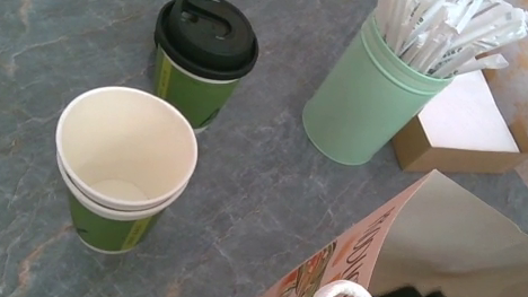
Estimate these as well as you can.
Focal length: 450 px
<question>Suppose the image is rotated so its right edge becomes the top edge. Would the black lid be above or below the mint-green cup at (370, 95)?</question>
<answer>below</answer>
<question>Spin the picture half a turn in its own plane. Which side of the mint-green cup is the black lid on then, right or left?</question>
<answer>right</answer>
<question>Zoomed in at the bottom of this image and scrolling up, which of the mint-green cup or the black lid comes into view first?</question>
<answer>the mint-green cup</answer>
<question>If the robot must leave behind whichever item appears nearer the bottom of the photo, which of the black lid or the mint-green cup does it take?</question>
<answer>the black lid</answer>
